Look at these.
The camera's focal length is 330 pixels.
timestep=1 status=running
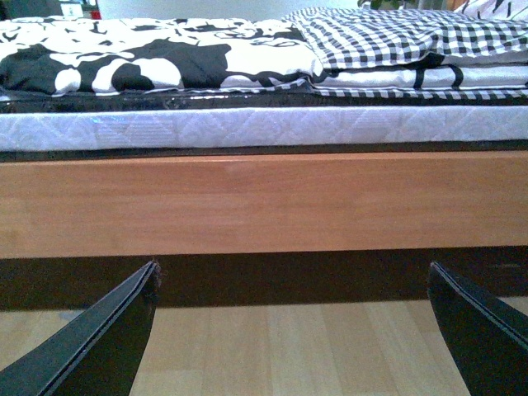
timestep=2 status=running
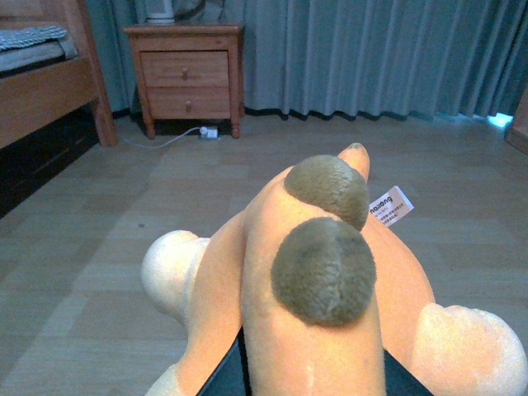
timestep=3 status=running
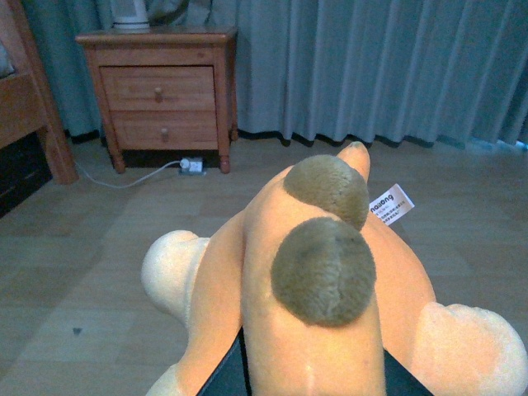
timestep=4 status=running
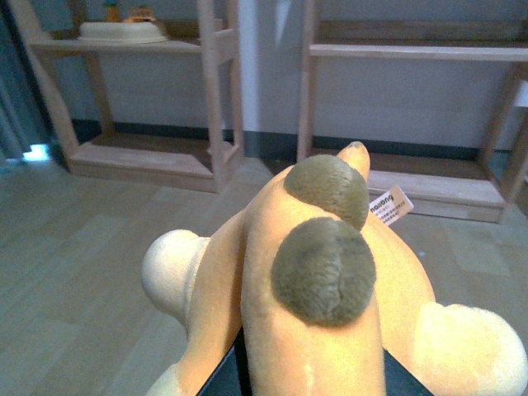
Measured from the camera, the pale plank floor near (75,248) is eighty-nine centimetres away.
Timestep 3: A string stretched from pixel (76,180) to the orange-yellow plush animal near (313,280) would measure one hundred forty-one centimetres.
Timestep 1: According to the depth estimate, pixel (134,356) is nine centimetres from the camera.
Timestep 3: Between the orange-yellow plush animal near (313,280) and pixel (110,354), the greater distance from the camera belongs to pixel (110,354).
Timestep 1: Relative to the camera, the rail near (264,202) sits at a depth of forty-nine centimetres.
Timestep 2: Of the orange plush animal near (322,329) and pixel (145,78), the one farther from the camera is pixel (145,78).
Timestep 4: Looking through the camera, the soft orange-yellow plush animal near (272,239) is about seven centimetres away.
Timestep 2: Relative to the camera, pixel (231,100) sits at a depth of one hundred fifty-five centimetres.
